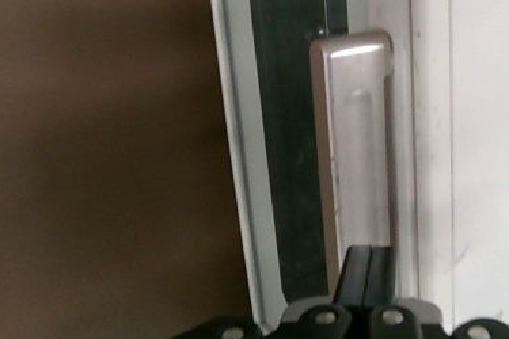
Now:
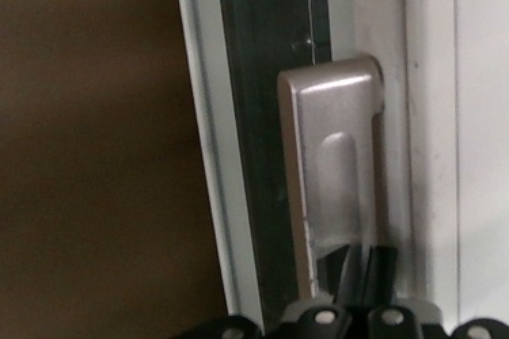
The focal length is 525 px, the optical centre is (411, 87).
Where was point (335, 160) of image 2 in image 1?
[356, 111]
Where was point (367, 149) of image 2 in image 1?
[379, 104]
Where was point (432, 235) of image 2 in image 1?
[431, 174]
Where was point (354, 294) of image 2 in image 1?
on the gripper
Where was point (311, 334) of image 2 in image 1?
on the gripper
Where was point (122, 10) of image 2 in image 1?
[158, 2]
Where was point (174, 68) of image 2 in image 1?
[201, 55]
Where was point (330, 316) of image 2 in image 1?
on the gripper
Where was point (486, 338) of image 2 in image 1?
on the gripper
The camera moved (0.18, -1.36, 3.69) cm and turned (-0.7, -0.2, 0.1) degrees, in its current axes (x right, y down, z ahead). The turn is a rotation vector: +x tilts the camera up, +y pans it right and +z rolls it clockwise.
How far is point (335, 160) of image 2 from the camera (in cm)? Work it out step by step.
In image 1: (356, 111)
Lens distortion: small
Without the rotation = (356, 111) rotated by (0.7, 0.2, -0.1) degrees = (358, 105)
Shift in y = 105 − 160 = -55 px
Pixels from centre = 105 − 87 = 18 px
Depth = (focal length × move down − pixels from centre × move ahead) ÷ shift = (525 × (-1.36) − 18 × 3.69) ÷ (-55) = (-714 − 66.42) ÷ (-55) = -780.42 ÷ (-55) = 14.2 cm
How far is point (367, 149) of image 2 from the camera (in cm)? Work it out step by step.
In image 1: (379, 104)
Lens distortion: small
Without the rotation = (379, 104) rotated by (0.7, 0.2, -0.1) degrees = (381, 98)
Shift in y = 98 − 149 = -51 px
Pixels from centre = 98 − 87 = 11 px
Depth = (focal length × move down − pixels from centre × move ahead) ÷ shift = (525 × (-1.36) − 11 × 3.69) ÷ (-51) = (-714 − 40.59) ÷ (-51) = -754.59 ÷ (-51) = 14.8 cm
